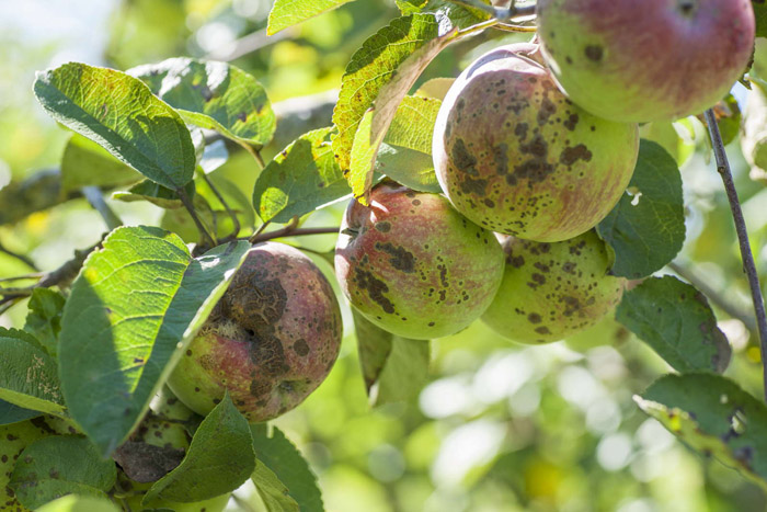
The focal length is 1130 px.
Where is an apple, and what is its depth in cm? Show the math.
Position in the image: (528, 151)
Opposite edges: (447, 94), (611, 208)
Apparent span = sqrt((611 - 447)^2 + (208 - 94)^2) = 200 px
Physical span ≈ 7.2 cm
Depth = focal length * physical span / apparent span = 1130 * 7.2 / 200 = 40.7 cm
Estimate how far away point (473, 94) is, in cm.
40.8
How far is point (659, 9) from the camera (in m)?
0.352
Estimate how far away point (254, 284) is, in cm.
45.9
